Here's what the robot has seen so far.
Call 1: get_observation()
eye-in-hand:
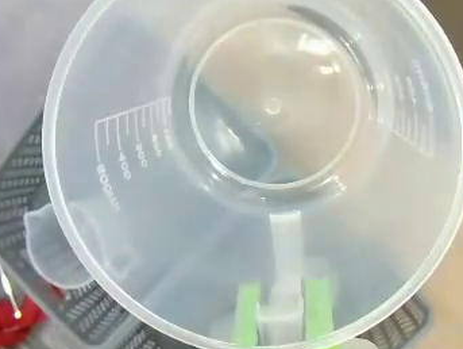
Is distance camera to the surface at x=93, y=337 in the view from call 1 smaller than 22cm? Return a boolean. False
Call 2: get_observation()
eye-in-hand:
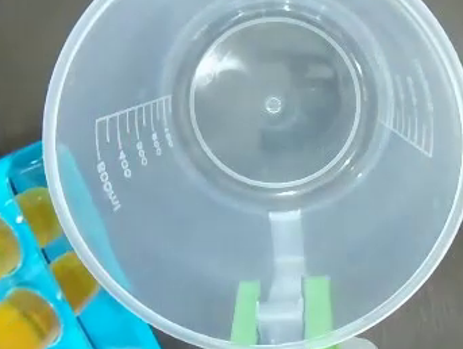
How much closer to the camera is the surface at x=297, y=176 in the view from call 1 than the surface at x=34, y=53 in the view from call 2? 3.9cm.
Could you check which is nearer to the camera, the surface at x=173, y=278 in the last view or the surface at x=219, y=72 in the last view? The surface at x=173, y=278 in the last view.
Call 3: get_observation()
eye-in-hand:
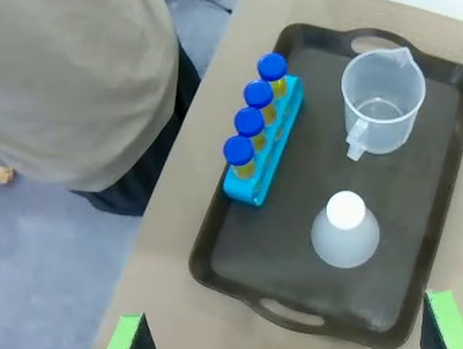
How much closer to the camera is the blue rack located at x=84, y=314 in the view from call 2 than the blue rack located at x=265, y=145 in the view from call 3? 39.0cm.
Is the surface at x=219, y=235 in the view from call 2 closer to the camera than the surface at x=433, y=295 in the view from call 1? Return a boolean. True
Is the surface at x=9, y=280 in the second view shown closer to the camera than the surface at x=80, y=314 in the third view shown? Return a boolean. True
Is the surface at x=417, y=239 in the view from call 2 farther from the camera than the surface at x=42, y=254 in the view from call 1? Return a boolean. False
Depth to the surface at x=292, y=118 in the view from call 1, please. 18.5cm.
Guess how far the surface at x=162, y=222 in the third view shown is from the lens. 66.9cm.
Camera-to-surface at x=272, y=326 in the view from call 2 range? 11.8cm.
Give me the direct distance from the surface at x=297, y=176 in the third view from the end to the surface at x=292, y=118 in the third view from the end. 2.3cm.
